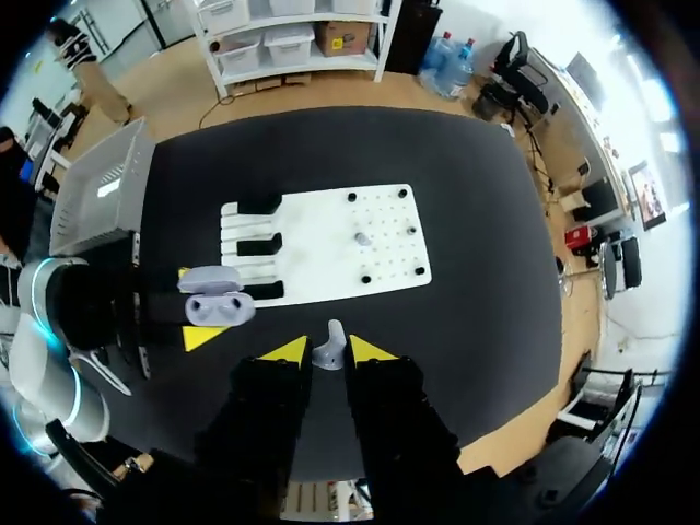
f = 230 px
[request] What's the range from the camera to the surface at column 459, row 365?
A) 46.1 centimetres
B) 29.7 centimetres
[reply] B
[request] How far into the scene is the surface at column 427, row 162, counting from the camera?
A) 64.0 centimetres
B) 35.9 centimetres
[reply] B
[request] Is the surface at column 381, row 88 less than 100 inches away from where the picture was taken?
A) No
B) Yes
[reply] B
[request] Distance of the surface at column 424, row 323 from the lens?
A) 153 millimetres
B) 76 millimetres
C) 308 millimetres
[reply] C
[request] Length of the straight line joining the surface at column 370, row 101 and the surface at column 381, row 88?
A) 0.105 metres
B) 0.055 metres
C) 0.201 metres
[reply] C
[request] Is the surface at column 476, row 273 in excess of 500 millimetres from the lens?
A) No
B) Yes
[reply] A
